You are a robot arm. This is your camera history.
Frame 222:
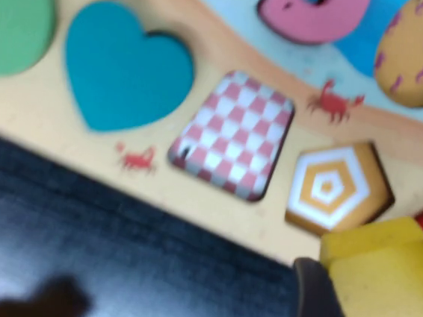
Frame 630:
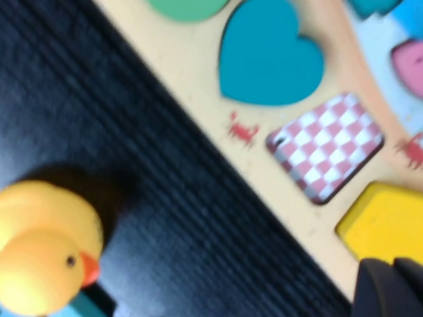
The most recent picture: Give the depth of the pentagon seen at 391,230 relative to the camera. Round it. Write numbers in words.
Fifteen centimetres
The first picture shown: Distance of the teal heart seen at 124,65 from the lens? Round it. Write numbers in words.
Twelve centimetres
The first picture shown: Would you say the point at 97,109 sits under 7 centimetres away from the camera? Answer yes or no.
No
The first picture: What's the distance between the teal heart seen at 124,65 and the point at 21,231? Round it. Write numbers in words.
Six centimetres
